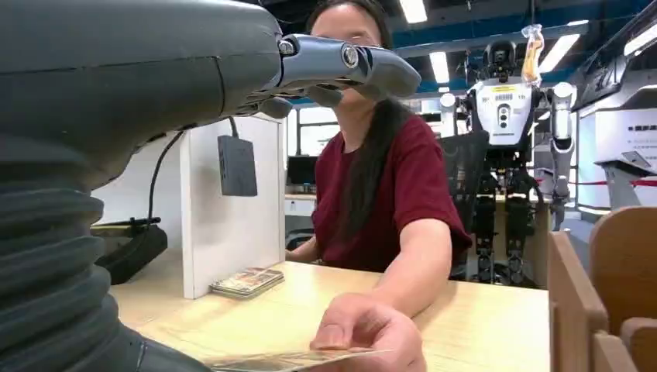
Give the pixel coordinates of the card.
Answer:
(287,360)

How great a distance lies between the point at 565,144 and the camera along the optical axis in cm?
169.6

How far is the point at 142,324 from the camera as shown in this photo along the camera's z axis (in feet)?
1.115

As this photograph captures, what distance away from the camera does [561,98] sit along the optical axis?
169.3cm

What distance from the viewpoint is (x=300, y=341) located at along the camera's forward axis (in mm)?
313
